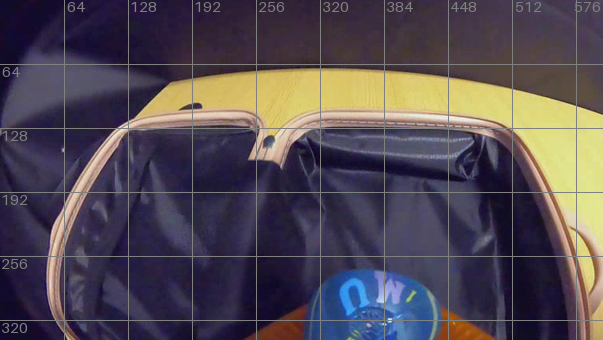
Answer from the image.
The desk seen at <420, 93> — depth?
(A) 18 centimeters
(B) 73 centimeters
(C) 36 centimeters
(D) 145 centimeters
C
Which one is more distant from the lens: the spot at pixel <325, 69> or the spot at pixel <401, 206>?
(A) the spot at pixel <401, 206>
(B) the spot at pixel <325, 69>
B
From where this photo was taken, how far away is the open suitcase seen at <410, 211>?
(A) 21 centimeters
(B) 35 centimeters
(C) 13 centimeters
A
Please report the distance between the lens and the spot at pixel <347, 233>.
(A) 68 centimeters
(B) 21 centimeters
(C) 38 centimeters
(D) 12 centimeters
B
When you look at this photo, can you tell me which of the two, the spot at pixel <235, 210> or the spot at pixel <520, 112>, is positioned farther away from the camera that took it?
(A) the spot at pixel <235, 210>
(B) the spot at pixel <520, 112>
B
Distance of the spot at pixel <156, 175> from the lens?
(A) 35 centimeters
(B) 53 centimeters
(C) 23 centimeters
C
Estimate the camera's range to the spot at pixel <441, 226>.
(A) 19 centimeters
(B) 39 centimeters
A
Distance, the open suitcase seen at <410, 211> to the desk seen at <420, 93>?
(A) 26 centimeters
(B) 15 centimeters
A
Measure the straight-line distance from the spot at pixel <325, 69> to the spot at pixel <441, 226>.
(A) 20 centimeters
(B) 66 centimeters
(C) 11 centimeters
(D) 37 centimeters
D
